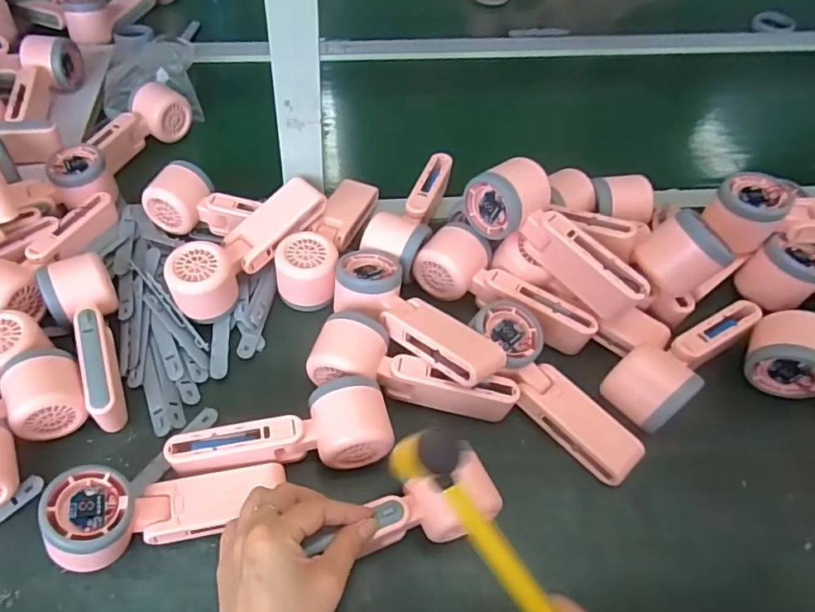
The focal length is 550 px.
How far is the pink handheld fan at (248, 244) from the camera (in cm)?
52.1
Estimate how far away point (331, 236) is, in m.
0.53
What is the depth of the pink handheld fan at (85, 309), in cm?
47.7
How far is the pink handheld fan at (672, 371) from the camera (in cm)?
47.6
